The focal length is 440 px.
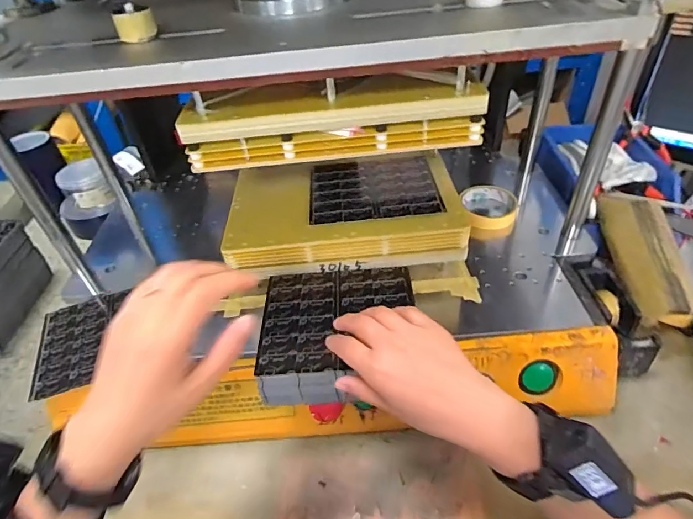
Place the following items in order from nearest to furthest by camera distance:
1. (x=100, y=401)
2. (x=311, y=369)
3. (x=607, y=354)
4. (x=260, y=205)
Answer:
(x=100, y=401) < (x=311, y=369) < (x=607, y=354) < (x=260, y=205)

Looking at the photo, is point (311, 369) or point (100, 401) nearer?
point (100, 401)

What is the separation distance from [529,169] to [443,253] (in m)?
0.31

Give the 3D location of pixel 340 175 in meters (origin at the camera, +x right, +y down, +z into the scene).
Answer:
(-0.009, -0.115, 0.598)

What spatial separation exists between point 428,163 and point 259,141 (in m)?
0.27

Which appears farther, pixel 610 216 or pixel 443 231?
pixel 610 216

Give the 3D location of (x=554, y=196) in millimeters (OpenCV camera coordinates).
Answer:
(347, -105, 730)

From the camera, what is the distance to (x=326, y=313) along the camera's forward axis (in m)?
0.48

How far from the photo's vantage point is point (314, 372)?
429 mm

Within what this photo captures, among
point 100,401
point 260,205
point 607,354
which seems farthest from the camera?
point 260,205

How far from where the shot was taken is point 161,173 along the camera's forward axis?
795mm

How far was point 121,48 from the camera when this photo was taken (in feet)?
1.33

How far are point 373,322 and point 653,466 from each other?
34.7 centimetres

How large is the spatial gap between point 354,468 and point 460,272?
268 millimetres

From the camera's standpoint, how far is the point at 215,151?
1.429 feet

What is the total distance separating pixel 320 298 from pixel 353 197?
14.4 cm

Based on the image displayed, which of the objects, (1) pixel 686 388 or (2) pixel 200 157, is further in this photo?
(1) pixel 686 388

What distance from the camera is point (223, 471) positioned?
0.49m

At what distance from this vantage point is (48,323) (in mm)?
543

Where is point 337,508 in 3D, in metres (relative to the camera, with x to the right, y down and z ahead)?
(-0.009, 0.256, 0.450)

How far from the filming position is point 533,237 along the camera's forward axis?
0.78 m

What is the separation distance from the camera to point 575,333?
0.48 metres

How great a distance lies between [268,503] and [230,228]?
0.31 metres
